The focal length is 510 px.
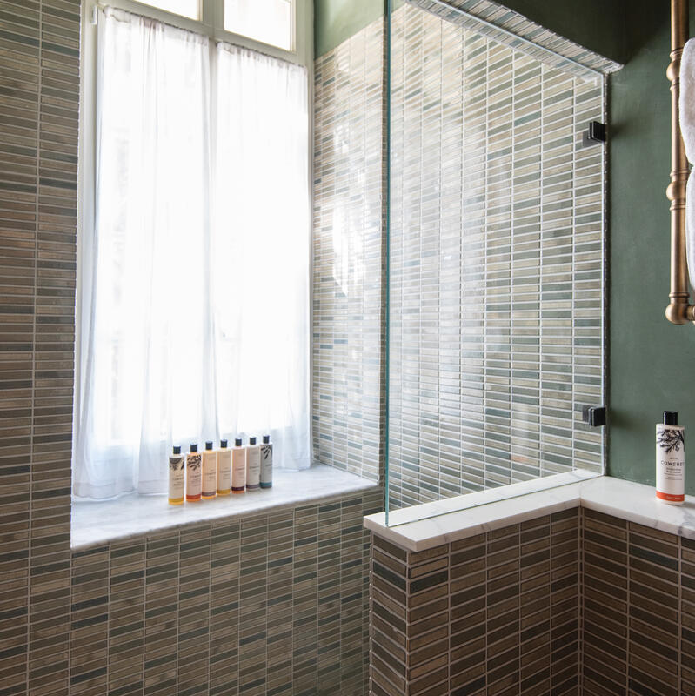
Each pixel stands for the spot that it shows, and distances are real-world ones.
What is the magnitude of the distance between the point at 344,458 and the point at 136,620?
0.97 m

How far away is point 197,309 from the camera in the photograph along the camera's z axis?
200 cm

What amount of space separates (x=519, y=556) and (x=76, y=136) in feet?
4.95

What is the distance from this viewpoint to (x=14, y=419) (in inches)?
50.1

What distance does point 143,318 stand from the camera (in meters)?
1.87

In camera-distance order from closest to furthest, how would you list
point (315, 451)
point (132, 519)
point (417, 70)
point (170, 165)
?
point (417, 70), point (132, 519), point (170, 165), point (315, 451)

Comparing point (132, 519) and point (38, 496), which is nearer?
point (38, 496)

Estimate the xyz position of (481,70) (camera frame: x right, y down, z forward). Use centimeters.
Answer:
(32, -67, 123)

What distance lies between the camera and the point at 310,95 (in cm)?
232

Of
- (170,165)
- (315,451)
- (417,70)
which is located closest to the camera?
(417,70)

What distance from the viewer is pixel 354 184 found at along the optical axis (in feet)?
6.82

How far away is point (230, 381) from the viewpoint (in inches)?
82.0

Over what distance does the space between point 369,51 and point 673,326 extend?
1.53 m

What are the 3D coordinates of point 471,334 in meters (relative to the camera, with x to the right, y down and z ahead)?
(0.31, -0.03, 1.25)

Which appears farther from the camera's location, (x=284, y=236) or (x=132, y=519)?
(x=284, y=236)

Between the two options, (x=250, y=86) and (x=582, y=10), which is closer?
(x=582, y=10)

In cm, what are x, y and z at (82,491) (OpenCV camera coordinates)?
(-92, 50, 177)

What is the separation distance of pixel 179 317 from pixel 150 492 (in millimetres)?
655

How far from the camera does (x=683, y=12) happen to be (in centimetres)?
113

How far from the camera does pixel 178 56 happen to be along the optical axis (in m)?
1.94

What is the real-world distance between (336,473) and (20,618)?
1.16 metres

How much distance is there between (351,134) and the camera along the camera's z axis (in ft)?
6.88

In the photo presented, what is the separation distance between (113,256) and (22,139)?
0.57m
